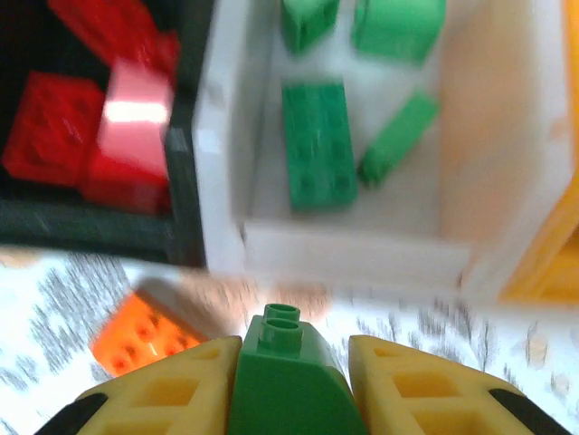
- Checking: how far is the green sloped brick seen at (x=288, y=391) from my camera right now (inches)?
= 2.7
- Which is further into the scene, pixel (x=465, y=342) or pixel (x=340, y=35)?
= pixel (x=340, y=35)
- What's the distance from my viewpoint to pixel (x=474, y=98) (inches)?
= 6.2
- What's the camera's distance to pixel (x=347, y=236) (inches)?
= 5.5
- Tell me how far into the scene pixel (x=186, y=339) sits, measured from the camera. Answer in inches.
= 6.1
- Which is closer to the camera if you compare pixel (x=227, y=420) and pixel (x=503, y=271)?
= pixel (x=227, y=420)
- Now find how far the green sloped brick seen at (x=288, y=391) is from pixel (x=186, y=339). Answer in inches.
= 4.0
